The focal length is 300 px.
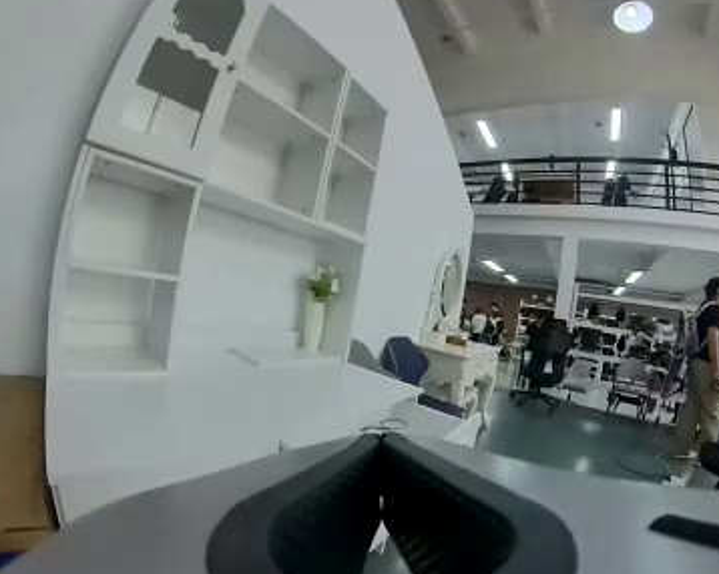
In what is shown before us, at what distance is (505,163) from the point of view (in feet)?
15.488

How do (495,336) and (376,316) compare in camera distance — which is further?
(495,336)

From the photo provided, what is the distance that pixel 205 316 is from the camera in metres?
0.997

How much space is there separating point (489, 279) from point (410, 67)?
4891 mm

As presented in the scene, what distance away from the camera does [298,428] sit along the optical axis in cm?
56.7

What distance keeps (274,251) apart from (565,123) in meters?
5.691

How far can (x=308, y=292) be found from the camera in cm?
133.1

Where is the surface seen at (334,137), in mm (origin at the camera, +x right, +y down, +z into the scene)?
(-93, -541, 1035)

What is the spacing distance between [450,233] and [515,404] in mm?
2496

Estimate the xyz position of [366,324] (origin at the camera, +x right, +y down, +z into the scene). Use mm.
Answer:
(39, 213, 1723)

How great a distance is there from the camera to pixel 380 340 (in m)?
1.862

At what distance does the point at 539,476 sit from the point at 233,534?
79 millimetres

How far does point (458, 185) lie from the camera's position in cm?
262.2

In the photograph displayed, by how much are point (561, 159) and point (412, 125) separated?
376.8cm

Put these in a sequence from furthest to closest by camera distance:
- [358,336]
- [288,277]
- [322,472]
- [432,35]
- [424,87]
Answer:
1. [432,35]
2. [424,87]
3. [358,336]
4. [288,277]
5. [322,472]

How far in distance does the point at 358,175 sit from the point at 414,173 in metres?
0.814

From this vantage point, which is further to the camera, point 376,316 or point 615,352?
point 615,352

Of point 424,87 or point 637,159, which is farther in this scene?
point 637,159

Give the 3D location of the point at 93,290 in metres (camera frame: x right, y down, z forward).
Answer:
(-0.754, 0.006, 0.711)

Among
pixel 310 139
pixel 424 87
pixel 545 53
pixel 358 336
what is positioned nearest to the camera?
pixel 310 139

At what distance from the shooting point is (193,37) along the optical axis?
0.593m

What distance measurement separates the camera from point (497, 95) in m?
4.416

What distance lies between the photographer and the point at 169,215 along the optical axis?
0.774 m
